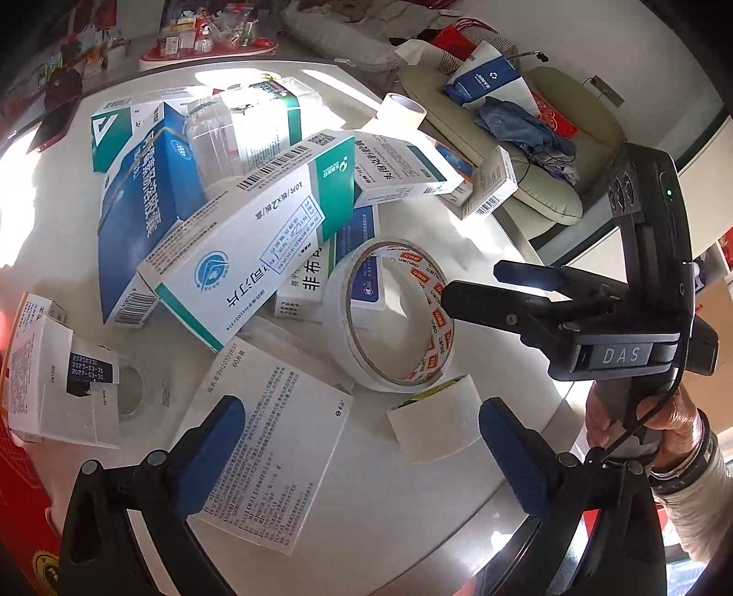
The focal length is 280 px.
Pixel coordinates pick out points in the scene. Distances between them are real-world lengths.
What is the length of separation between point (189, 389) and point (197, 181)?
0.349ft

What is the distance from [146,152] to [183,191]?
40 millimetres

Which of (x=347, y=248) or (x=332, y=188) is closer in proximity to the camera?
(x=332, y=188)

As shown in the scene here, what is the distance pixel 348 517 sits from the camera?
0.124 metres

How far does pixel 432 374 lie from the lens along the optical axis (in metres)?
0.153

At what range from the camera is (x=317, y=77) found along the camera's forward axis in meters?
0.334

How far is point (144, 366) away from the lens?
0.382ft

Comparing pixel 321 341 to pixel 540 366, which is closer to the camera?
pixel 321 341

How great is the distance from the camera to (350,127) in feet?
0.914

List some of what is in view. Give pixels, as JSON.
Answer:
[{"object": "smaller white roll", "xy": [435, 417]}, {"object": "clear roll", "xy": [130, 396]}]

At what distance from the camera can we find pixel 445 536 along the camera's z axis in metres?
0.134

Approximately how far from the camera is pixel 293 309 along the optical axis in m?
0.153

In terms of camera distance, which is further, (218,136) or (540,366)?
(540,366)

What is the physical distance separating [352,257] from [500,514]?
0.207 meters

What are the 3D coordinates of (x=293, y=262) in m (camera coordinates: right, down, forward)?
(-0.035, -0.028, 0.141)

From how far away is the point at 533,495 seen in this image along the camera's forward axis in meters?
0.058

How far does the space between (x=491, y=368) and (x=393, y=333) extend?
0.090 metres

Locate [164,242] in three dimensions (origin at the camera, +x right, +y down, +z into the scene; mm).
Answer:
(-75, -28, 84)
